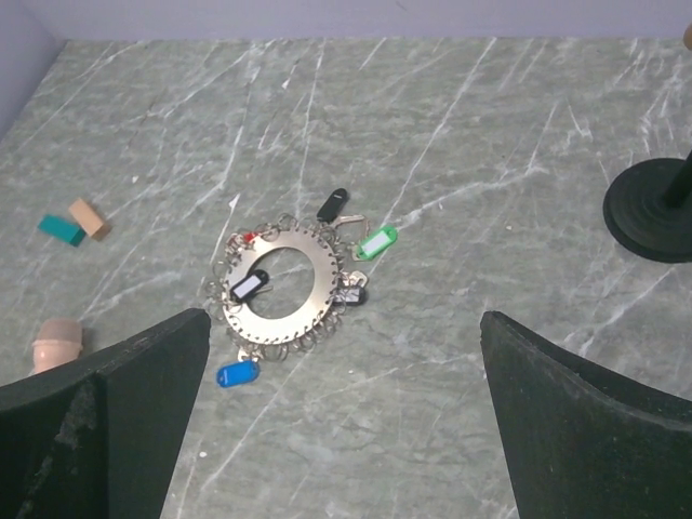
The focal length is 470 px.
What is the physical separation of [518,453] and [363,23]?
0.65 m

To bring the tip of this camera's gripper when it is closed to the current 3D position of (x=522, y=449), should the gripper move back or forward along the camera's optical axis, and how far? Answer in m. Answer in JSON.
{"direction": "back", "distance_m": 0.040}

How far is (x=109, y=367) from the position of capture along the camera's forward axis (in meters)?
0.09

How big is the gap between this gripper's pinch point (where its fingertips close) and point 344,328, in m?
0.34

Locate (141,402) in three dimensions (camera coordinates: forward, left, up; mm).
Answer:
(104, 45, -31)

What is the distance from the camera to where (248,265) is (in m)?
0.56

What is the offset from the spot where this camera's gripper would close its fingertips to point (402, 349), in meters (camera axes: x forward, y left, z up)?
(0.314, -0.057, -0.071)

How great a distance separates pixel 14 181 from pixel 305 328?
0.58m

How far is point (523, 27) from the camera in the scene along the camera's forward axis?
571 mm

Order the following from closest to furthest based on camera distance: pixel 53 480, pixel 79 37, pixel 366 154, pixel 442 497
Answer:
pixel 53 480
pixel 442 497
pixel 366 154
pixel 79 37

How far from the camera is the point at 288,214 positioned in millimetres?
571

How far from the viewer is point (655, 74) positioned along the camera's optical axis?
19.95 inches

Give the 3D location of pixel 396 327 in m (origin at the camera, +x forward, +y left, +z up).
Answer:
(0.474, -0.051, -0.068)

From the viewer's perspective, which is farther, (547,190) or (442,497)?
(547,190)

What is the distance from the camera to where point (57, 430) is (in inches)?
3.01

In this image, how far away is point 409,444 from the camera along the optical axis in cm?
42.5

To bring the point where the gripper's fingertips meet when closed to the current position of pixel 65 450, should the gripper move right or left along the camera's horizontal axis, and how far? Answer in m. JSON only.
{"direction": "left", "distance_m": 0.045}

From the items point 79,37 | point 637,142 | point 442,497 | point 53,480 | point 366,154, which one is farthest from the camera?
point 79,37

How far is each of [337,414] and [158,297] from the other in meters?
0.27

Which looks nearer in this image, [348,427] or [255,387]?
[348,427]

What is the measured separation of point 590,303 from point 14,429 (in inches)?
17.93

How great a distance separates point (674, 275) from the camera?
0.42 metres

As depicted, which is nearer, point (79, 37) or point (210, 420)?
point (210, 420)

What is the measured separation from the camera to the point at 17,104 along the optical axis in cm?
85.9

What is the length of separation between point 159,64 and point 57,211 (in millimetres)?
286

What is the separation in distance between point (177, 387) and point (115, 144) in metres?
0.70

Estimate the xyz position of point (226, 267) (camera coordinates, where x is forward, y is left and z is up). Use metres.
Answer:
(0.564, 0.142, -0.010)
